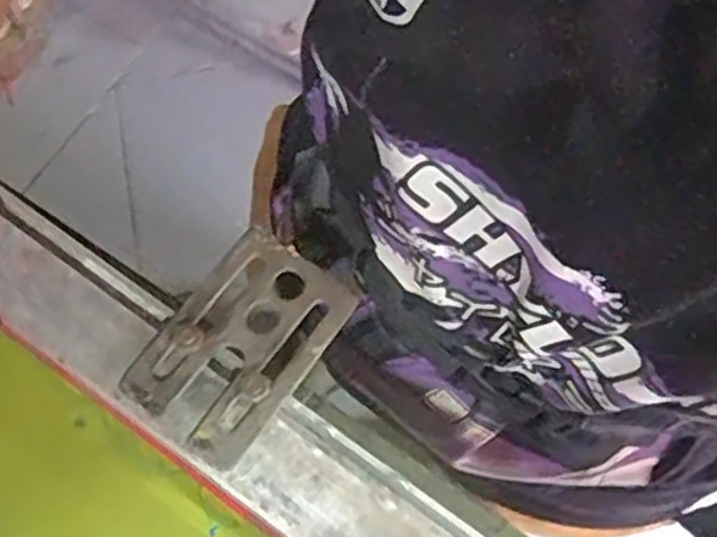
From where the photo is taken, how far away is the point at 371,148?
0.284 metres

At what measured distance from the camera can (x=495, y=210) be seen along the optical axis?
0.253 metres

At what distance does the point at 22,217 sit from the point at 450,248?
0.544 ft

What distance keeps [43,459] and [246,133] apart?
1.159 m

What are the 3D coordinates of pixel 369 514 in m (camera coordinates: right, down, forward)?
(0.004, 0.084, 0.280)

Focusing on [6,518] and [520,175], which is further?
[6,518]

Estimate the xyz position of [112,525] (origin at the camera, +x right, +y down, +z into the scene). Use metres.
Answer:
(-0.090, 0.094, 0.297)

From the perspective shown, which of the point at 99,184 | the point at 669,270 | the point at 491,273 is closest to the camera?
the point at 669,270

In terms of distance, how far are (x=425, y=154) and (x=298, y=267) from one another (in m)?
0.077

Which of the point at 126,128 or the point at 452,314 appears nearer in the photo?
the point at 452,314

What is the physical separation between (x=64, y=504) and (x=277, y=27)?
1271 mm

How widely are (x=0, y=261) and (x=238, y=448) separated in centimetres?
11.5

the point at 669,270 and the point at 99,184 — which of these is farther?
the point at 99,184

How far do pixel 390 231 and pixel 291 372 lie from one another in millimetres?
62

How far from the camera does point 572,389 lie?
0.283 meters

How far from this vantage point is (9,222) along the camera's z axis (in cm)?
30.8

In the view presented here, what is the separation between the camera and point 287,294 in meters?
0.304

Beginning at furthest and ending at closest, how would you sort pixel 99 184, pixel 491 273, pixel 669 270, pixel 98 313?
pixel 99 184, pixel 98 313, pixel 491 273, pixel 669 270

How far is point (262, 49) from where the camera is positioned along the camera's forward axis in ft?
4.770

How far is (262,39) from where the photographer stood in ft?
4.773

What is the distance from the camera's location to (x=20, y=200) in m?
0.316

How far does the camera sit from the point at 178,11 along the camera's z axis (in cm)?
144.6

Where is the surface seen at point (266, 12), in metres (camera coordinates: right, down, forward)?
(-0.164, -0.458, 1.459)
